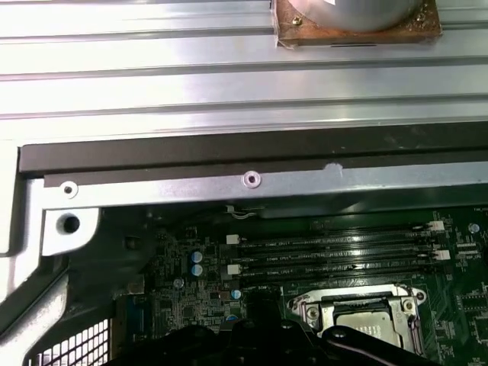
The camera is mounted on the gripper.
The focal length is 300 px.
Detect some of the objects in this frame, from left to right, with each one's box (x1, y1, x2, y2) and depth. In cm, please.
1. green motherboard: [127, 207, 488, 366], 22.3 cm
2. silver CPU socket: [289, 284, 427, 355], 21.5 cm

